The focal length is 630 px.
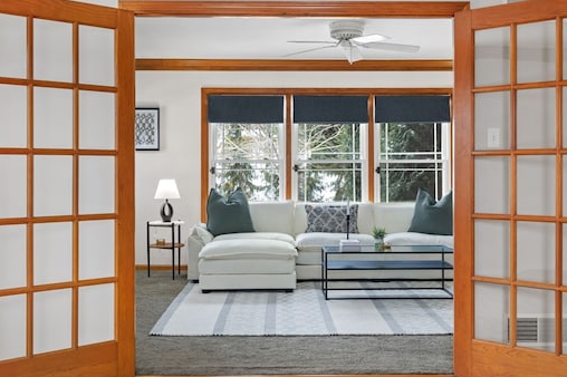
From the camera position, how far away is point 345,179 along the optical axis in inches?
314

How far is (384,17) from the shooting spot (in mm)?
3679

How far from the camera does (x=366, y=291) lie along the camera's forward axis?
20.4ft

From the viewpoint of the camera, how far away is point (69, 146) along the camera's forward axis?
3339 mm

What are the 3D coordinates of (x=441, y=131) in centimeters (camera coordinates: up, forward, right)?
(73, 801, 202)

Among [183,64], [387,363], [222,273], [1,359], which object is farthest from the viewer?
[183,64]

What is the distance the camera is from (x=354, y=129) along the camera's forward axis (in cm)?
798

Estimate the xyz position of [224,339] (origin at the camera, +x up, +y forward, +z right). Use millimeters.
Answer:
(-1063, 4454, -412)

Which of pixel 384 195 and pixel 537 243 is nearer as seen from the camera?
pixel 537 243

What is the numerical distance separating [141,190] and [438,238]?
3.57 metres

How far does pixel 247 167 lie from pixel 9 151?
4844 mm

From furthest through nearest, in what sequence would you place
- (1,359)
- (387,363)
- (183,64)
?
(183,64) > (387,363) > (1,359)

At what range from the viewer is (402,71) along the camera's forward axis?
781 centimetres

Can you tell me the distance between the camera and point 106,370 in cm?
346

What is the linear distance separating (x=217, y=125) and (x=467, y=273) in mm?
4932

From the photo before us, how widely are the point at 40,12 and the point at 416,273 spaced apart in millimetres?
4700

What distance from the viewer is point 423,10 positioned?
11.9ft

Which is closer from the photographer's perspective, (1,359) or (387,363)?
(1,359)

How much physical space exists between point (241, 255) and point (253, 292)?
15.1 inches

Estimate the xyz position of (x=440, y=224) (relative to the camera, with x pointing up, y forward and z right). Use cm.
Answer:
(-41, 707, 176)

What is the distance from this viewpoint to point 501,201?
3429mm

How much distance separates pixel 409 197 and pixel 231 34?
3.21m

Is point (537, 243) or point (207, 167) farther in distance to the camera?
point (207, 167)
